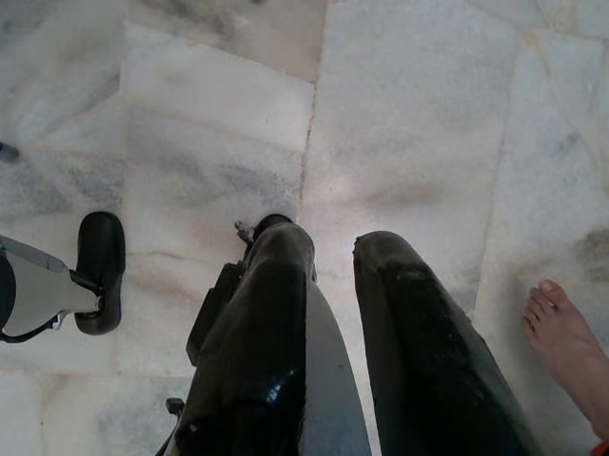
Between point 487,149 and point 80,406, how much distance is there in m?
0.821

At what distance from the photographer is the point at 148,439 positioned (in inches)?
25.77

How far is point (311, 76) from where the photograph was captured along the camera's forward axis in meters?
0.631

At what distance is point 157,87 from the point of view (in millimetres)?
623

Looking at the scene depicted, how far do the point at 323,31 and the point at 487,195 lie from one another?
0.393 m

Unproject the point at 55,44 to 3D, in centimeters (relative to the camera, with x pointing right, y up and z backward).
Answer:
(-38.8, 28.2, -61.4)

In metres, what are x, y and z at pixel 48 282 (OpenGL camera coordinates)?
(-0.277, -0.069, -0.423)

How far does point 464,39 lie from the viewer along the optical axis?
2.095 feet

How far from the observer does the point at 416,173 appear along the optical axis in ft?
2.123

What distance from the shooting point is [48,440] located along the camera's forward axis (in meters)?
0.651

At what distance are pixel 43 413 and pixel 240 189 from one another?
0.506 meters

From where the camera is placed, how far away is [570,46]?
2.118ft

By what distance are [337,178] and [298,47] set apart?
224 millimetres

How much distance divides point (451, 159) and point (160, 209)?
1.632ft

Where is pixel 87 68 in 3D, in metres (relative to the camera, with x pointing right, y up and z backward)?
(-0.341, 0.245, -0.618)

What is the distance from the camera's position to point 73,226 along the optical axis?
631mm

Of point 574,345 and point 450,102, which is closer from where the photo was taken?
point 574,345

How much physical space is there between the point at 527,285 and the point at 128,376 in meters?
0.710

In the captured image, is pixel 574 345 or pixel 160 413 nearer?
pixel 574 345

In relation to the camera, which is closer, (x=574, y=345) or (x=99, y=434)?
(x=574, y=345)

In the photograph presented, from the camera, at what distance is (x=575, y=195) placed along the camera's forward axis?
664 mm
